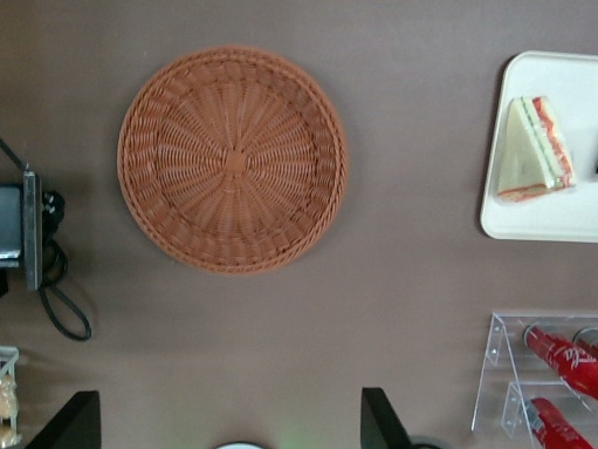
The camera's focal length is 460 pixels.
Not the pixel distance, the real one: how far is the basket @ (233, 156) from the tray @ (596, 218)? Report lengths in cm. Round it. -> 55cm
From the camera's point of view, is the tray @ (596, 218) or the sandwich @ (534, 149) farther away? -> The tray is more distant.
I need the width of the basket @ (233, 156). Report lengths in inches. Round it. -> 11in or so.
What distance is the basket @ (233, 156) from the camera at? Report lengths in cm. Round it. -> Depth: 62cm.
